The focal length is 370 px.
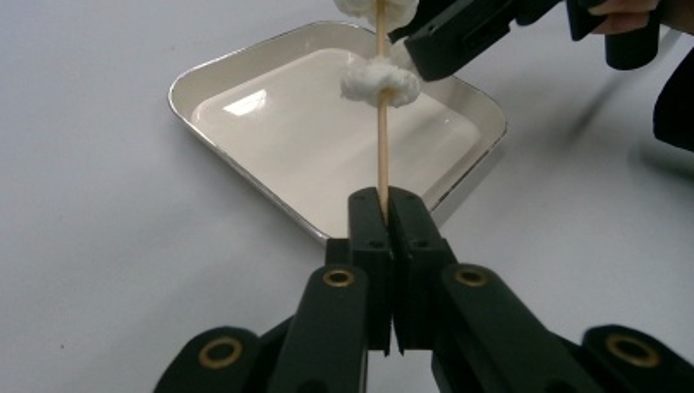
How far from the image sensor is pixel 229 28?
276 mm

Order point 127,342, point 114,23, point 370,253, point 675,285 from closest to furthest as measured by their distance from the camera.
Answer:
point 370,253 < point 127,342 < point 675,285 < point 114,23

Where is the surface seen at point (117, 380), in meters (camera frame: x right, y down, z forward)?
(-0.077, 0.061, 0.122)

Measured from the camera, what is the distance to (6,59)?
0.22 meters

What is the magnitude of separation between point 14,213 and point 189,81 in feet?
0.33

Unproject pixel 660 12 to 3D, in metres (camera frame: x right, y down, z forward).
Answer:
(0.167, -0.098, 0.200)

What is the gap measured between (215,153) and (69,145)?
0.233ft

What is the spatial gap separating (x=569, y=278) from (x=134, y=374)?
0.607 ft

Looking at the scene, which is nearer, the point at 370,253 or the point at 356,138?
the point at 370,253

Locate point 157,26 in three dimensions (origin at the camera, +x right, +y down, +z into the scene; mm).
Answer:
(-136, -122, 264)

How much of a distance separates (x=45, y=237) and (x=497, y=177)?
0.22 metres

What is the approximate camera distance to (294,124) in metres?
0.21

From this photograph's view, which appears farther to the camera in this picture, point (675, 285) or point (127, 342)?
point (675, 285)

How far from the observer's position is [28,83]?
0.21 meters

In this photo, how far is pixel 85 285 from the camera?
0.461 ft

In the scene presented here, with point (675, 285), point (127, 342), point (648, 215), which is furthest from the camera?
point (648, 215)

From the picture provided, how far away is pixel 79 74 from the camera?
21.9 cm

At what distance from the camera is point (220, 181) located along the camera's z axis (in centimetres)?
18.2

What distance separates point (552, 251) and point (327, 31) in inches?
7.93

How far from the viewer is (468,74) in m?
0.28

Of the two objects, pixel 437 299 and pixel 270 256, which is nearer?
pixel 437 299

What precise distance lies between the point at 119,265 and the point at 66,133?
89mm

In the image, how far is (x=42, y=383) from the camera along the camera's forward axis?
4.68 inches
